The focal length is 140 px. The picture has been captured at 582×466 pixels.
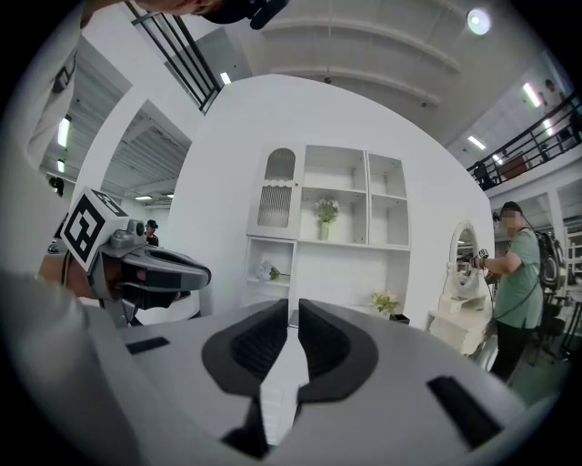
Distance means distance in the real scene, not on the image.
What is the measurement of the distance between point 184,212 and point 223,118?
1250 mm

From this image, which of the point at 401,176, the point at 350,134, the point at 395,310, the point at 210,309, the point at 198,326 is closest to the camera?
the point at 198,326

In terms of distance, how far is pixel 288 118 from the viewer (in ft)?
3.923

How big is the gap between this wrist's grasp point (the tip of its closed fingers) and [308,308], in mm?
23

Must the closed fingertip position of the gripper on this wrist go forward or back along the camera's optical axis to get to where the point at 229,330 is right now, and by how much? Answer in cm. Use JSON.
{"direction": "back", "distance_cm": 5.0}

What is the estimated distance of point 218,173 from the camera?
3.861 feet

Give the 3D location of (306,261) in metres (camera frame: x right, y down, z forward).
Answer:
(0.097, 0.211, 0.991)

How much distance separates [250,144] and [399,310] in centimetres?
181.7

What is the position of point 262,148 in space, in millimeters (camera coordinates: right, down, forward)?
(-219, -589, 861)

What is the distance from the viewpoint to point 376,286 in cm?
90.9

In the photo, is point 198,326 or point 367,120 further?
point 367,120

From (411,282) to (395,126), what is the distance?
5.280ft

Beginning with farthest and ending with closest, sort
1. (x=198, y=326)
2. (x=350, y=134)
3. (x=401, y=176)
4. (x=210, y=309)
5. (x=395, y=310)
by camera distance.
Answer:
1. (x=350, y=134)
2. (x=210, y=309)
3. (x=401, y=176)
4. (x=395, y=310)
5. (x=198, y=326)

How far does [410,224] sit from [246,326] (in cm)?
98.8

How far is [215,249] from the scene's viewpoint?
1.073 metres

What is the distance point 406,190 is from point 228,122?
191.5 cm

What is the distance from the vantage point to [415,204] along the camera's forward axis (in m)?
0.966

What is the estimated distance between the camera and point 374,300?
0.681 metres

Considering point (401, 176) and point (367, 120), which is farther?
point (367, 120)

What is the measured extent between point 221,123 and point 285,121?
0.823 m

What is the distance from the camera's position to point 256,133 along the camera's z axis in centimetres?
120.2

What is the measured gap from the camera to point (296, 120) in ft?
3.881

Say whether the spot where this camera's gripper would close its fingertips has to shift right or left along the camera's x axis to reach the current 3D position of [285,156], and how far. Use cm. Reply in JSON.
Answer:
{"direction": "left", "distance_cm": 4.4}

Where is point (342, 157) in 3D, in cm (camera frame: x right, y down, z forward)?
(35.6, -55.5, 89.8)

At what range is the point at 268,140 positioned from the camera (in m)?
1.172

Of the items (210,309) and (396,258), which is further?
(210,309)

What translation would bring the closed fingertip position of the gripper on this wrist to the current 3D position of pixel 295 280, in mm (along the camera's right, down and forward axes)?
(17, 302, 878)
